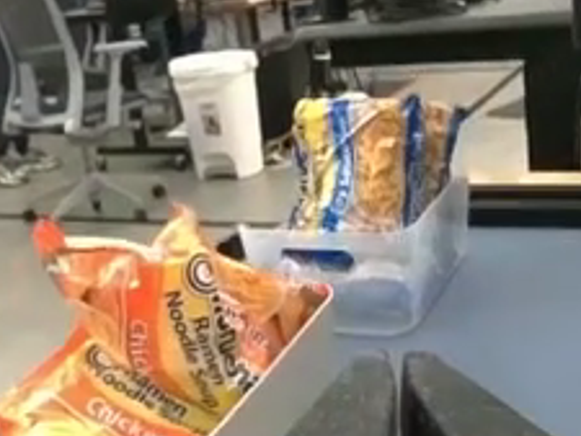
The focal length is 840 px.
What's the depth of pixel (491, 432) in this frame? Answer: About 0.080 m
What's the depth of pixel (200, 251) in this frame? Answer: About 0.419 m
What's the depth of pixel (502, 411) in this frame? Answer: About 0.085 m
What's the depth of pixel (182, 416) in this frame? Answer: About 0.425 m
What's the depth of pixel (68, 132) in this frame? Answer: About 3.702 m
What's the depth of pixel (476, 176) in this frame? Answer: About 0.885 m
